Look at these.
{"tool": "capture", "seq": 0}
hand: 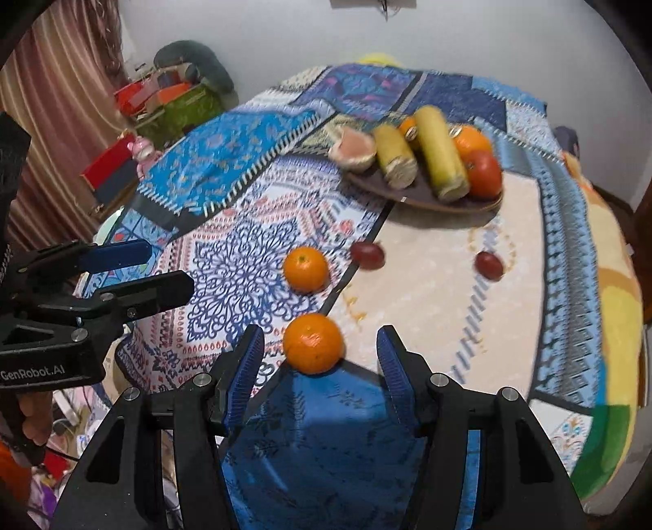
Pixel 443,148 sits 19.4 cm from the camera.
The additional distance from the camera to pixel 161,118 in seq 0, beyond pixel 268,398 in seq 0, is 89.1 cm.
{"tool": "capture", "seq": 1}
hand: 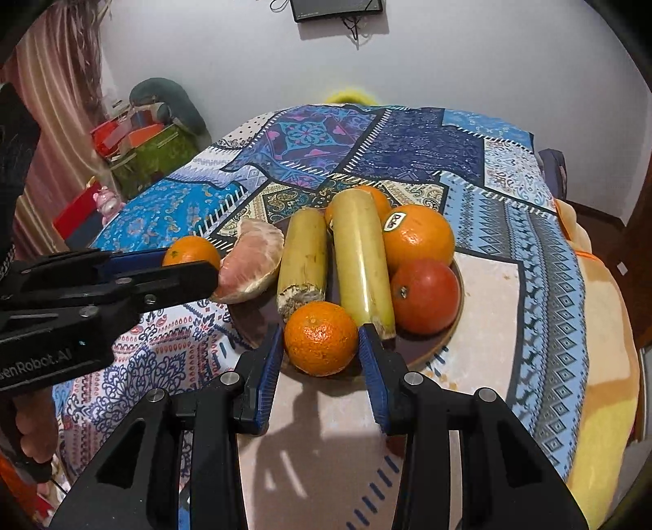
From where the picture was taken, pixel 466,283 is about 19.1 cm away.
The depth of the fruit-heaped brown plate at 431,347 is 14.4 cm.
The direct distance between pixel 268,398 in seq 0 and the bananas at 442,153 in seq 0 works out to 24.2 cm.
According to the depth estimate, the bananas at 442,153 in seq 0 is 19.4 cm from the camera.
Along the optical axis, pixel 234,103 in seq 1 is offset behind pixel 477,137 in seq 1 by 81.3 cm.
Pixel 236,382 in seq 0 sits 7.8 cm from the camera.
